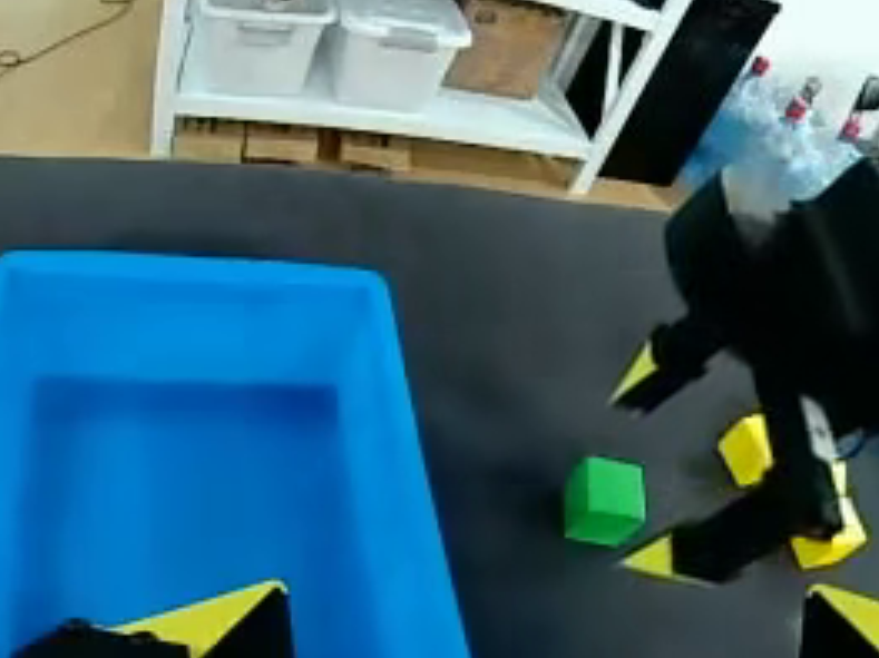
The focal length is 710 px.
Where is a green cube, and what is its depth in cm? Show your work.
Pixel: (603, 499)
Endpoints: (604, 459), (604, 546)
Apparent size = 546 - 459 = 87 px
Physical size ≈ 4.2 cm
Depth = focal length · physical size / apparent size = 710 · 4.2 / 87 = 34.3 cm
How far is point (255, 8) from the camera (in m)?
1.25
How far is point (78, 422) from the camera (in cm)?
25.6
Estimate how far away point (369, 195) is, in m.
0.43
